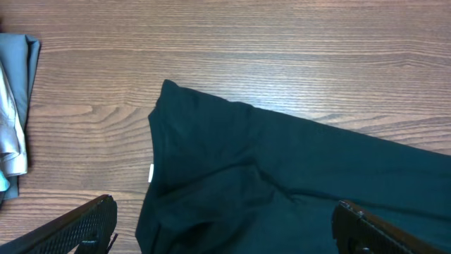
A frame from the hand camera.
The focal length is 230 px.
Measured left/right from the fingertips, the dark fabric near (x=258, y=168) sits 4.6 centimeters right.
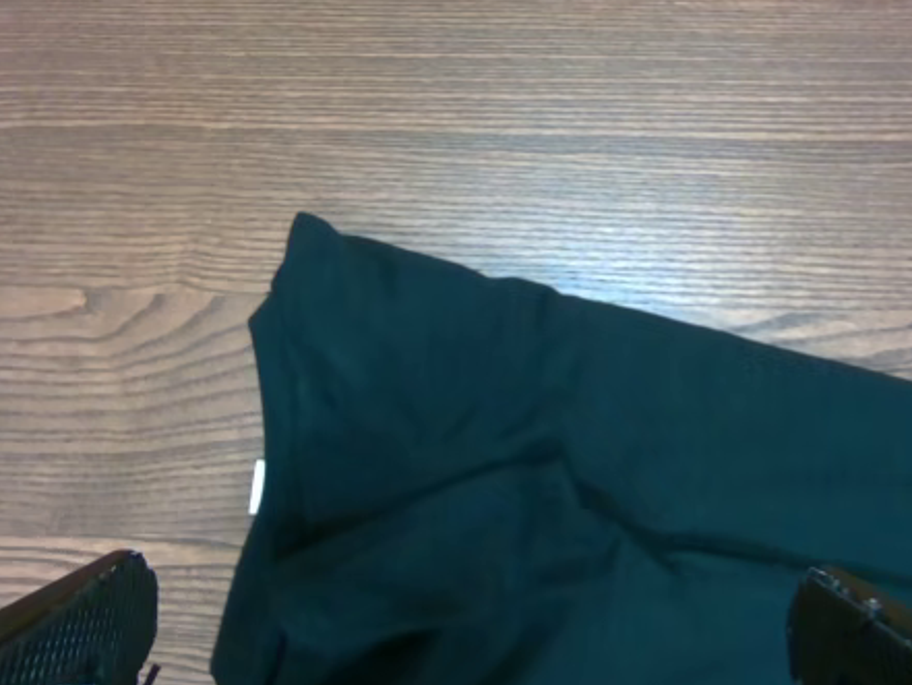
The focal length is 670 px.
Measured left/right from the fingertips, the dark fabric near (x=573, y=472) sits 4.7 centimeters right.
